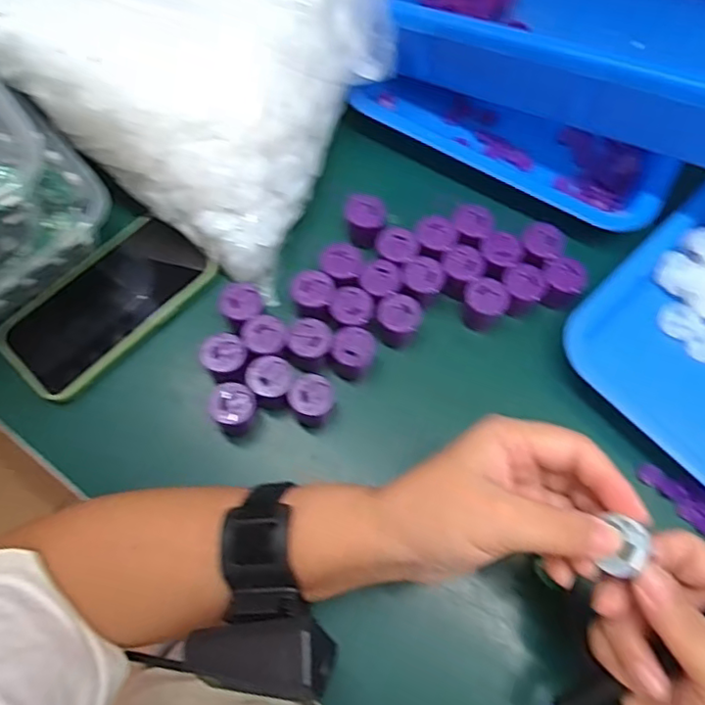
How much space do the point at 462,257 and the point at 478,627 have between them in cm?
24.3

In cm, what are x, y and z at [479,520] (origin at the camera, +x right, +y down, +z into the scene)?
(5.4, 7.2, 25.2)

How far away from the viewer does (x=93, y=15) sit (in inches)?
14.09

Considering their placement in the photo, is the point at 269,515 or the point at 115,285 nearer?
the point at 269,515

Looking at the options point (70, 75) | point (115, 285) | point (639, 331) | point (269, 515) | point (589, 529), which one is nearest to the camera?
point (589, 529)

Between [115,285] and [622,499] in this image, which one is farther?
[115,285]

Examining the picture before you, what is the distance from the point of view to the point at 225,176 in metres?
0.390

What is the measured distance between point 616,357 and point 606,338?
15mm

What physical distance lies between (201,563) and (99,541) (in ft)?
0.185

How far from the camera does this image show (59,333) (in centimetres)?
45.7

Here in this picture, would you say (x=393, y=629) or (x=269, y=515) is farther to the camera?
(x=393, y=629)

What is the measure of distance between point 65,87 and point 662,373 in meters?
0.440

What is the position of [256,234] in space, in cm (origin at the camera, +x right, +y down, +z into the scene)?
(-6.8, -8.3, 41.6)

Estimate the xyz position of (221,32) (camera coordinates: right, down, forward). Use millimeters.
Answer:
(-89, -218, 401)

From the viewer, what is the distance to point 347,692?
0.350 meters

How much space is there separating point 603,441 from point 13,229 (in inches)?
16.06

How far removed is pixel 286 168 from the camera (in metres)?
0.412

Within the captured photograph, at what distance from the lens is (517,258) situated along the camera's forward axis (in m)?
0.420

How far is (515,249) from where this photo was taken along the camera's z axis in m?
0.423

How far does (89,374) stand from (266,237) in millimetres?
156

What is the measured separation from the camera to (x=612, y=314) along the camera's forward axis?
41.8 cm

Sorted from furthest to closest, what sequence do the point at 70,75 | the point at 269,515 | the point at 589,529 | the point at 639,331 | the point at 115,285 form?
the point at 115,285
the point at 639,331
the point at 70,75
the point at 269,515
the point at 589,529

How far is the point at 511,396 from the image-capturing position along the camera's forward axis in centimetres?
43.3
